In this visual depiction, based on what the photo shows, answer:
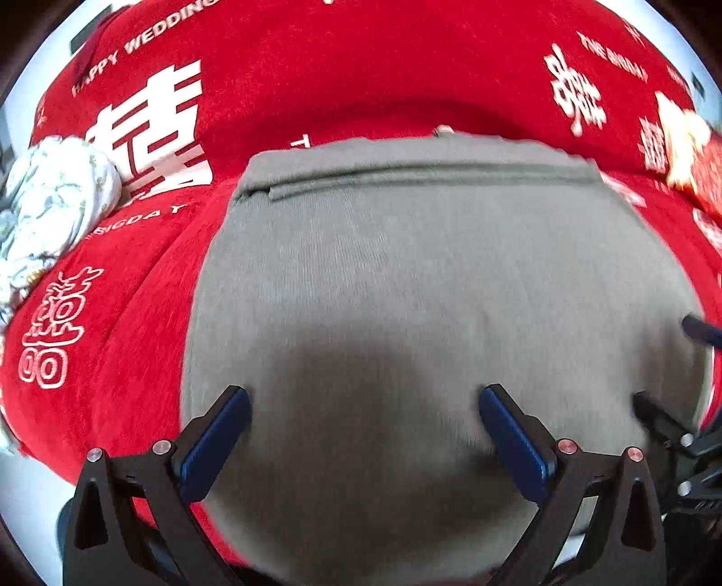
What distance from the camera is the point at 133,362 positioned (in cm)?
12.9

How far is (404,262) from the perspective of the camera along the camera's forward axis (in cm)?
14.4

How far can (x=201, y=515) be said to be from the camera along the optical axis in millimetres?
81

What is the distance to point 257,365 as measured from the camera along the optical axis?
0.12 meters

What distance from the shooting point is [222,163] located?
0.41 metres

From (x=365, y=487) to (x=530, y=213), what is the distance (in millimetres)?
197

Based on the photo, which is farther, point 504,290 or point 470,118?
point 470,118

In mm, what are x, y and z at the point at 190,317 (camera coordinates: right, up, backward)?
(-95, -5, -132)

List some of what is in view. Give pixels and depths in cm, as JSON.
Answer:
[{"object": "grey knit garment", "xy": [420, 279], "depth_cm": 13.6}, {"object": "red sofa cover", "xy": [315, 81], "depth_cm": 32.6}]

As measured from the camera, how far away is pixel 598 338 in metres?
0.11

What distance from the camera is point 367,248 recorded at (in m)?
0.15

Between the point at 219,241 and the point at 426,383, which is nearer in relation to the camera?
the point at 426,383

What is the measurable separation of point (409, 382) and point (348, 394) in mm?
25

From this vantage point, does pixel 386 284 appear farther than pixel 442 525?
Yes

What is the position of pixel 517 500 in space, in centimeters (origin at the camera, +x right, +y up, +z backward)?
(6.1, -7.6, -7.8)

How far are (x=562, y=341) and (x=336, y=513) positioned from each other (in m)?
0.13

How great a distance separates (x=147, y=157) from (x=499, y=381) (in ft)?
2.08

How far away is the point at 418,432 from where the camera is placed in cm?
9.8
